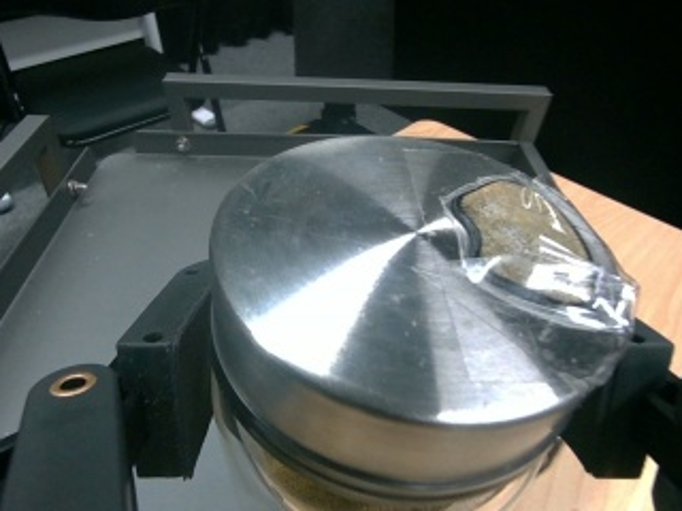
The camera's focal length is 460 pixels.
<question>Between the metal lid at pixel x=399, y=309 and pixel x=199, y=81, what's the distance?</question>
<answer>Roughly 28.3 centimetres</answer>
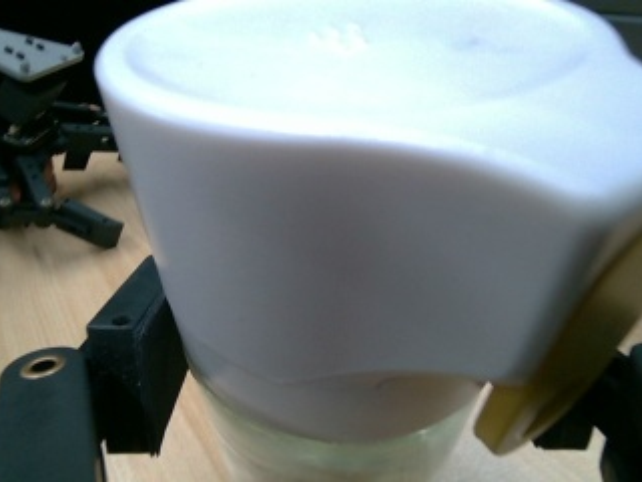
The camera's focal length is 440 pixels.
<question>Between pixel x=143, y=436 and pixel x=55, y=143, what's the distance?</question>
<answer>Roughly 26.3 centimetres</answer>
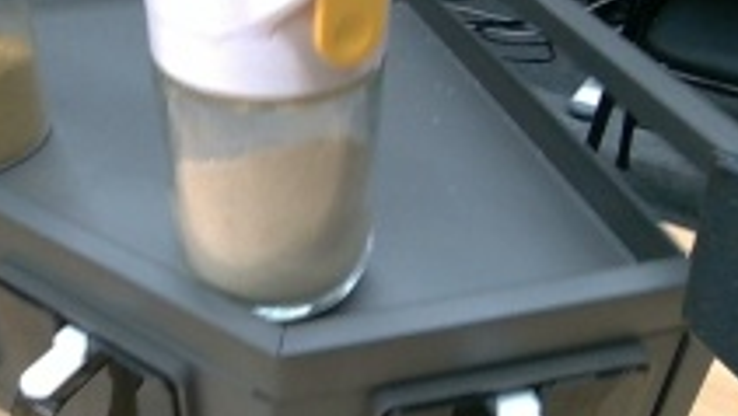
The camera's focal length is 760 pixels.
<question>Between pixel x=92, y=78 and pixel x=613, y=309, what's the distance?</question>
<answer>Roughly 24.5 centimetres</answer>
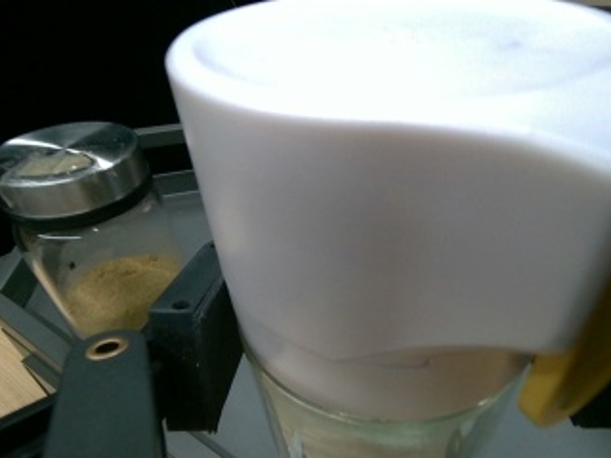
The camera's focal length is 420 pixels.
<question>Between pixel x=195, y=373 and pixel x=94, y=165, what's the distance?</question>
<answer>Roughly 8.2 centimetres</answer>
